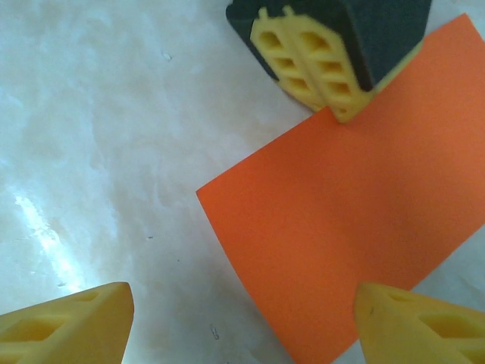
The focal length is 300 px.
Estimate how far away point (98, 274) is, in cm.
13.1
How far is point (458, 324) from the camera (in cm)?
7.0
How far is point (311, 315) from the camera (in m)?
0.131
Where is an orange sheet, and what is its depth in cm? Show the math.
Location: (371, 199)
Opposite edges: (329, 112), (433, 268)
Apparent size = √((433 - 329)² + (268 - 112)²) = 187 px
Physical size ≈ 9.0 cm
Distance from the camera = focal length · physical size / apparent size = 300 · 9.0 / 187 = 14.4 cm
